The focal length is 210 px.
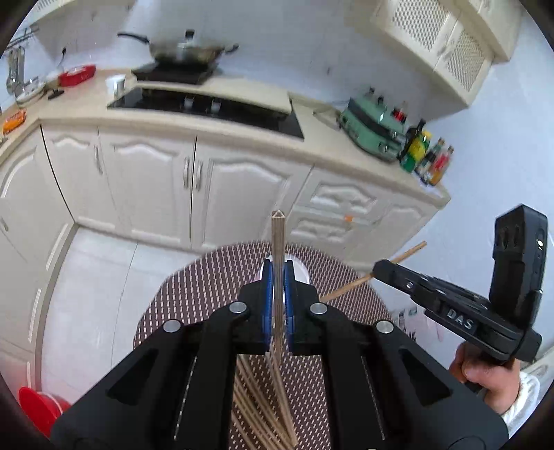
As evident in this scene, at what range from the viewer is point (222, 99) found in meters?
0.638

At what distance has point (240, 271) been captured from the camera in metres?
0.409

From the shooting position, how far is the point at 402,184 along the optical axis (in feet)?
2.576

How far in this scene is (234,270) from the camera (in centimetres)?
40.6

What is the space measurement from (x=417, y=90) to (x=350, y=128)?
0.639 metres

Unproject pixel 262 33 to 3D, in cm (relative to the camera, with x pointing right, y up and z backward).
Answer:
(-7.8, 88.2, -75.9)

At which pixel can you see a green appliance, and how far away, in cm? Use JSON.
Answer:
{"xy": [374, 128], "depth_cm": 76.2}

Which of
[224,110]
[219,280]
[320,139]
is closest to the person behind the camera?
[219,280]

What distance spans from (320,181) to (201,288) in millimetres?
562

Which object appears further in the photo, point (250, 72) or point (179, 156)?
point (250, 72)

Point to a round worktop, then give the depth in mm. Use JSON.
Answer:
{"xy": [215, 277], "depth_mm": 381}

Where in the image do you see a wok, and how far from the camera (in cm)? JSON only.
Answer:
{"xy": [187, 48], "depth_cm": 52.7}

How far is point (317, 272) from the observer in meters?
0.465

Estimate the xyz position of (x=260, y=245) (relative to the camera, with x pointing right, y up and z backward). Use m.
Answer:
(-0.040, -0.069, -0.469)

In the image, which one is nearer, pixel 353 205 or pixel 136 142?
pixel 136 142

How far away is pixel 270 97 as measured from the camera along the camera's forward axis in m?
0.713

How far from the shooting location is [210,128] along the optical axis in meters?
0.579

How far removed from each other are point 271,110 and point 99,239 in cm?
117.6

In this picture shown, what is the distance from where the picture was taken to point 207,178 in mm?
724

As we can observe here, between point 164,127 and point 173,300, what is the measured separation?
505 mm

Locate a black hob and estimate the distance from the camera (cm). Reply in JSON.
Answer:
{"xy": [222, 107], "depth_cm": 68.3}
